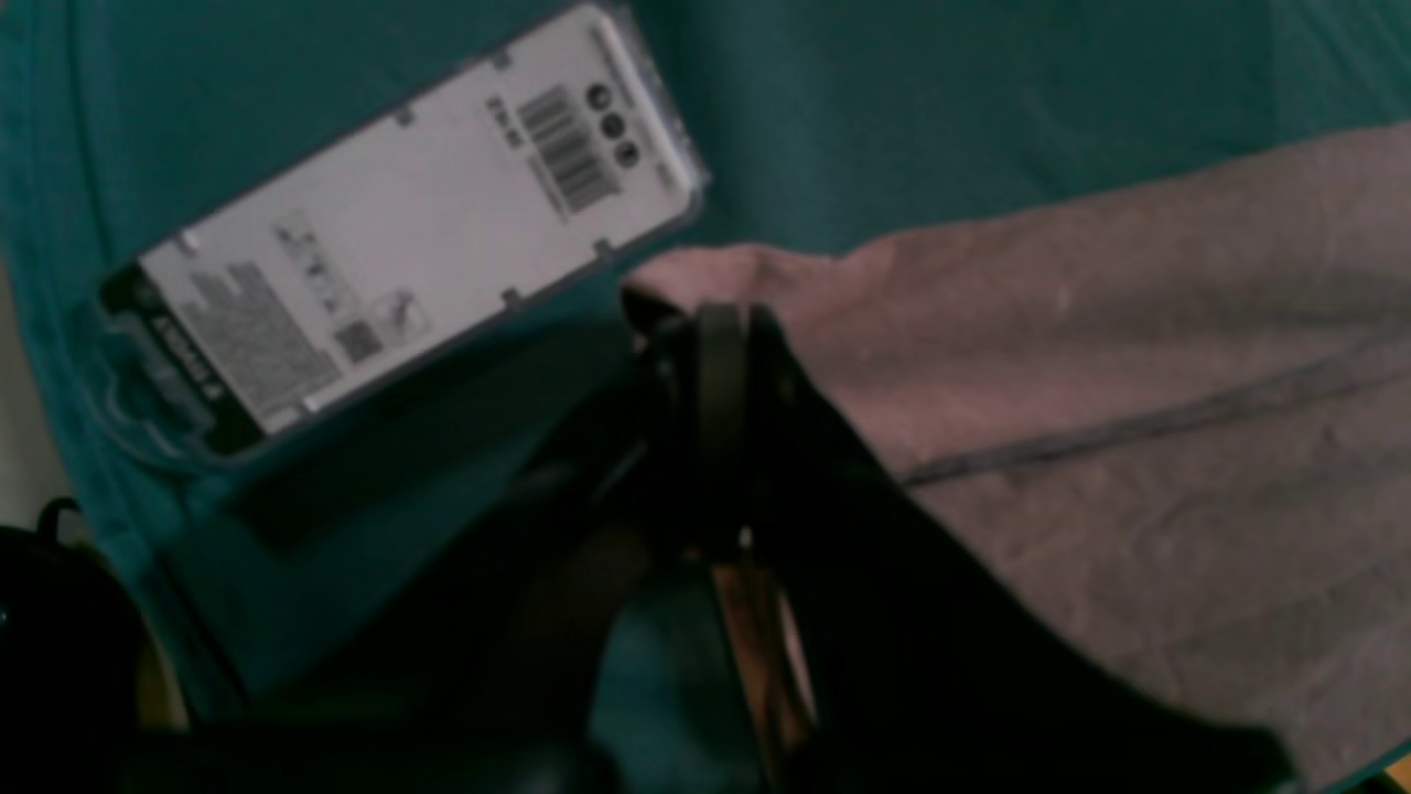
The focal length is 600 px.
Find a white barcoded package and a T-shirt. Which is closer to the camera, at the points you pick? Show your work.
White barcoded package: at (408, 221), depth ≈ 12.2 cm
T-shirt: at (1156, 332), depth ≈ 14.6 cm
Compare the depths: 12.2 < 14.6
Closer: white barcoded package
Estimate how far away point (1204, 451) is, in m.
0.153
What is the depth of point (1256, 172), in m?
0.140
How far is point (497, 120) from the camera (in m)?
0.118
